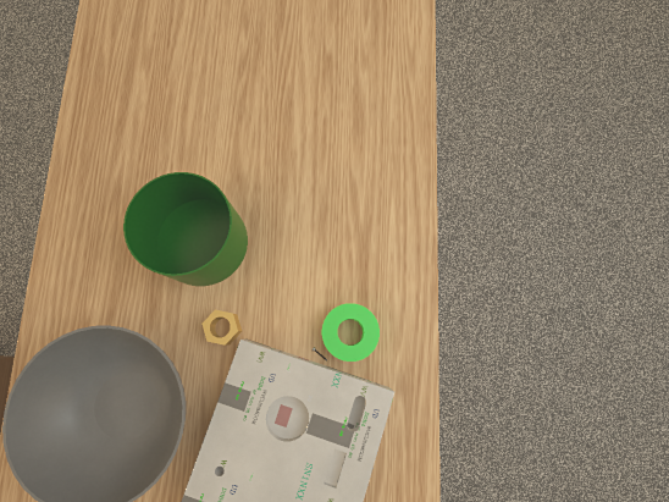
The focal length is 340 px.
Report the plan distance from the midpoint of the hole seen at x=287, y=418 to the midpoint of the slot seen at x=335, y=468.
7.3 centimetres

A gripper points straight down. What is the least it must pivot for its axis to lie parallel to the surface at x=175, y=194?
0 degrees

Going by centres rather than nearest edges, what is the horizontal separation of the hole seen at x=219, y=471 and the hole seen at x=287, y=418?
9.0 centimetres

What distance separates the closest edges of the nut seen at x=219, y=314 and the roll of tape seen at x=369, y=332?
10.0 centimetres

